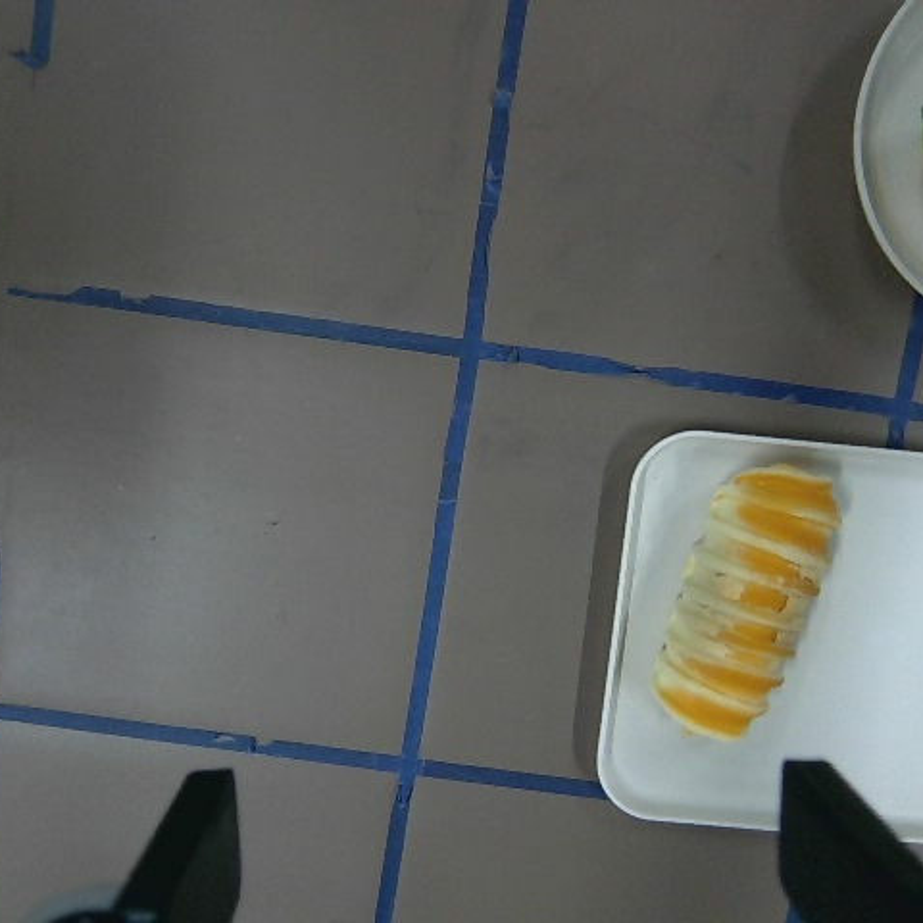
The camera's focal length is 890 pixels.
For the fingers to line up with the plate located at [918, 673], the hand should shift 26.0 cm right.
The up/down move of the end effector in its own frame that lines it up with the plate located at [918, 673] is 10.1 cm down.
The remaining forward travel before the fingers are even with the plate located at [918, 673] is 33.8 cm.
